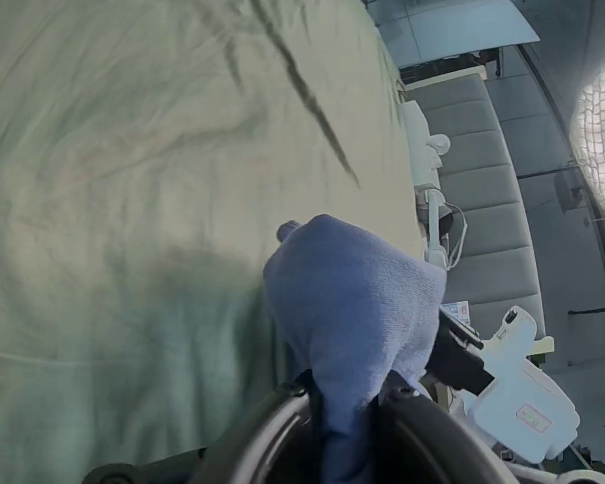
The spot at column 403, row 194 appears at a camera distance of 28 in.
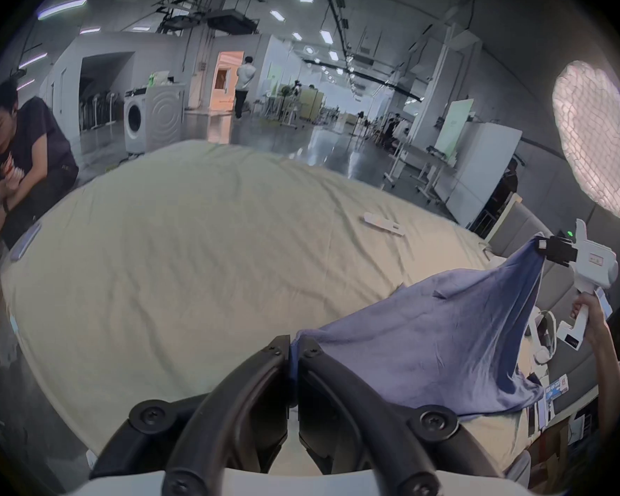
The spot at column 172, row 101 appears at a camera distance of 60 in.
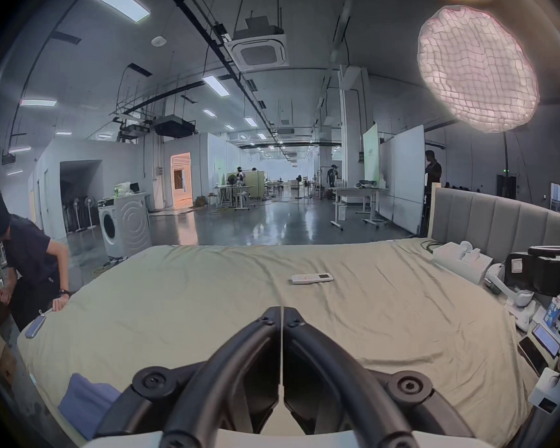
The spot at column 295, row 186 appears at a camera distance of 267 in.
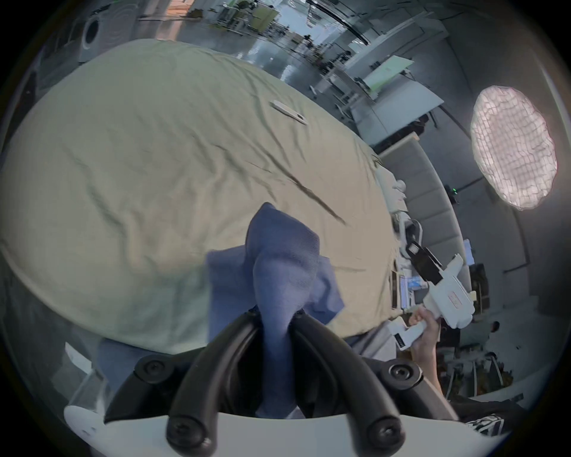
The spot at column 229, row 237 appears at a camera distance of 11 in.
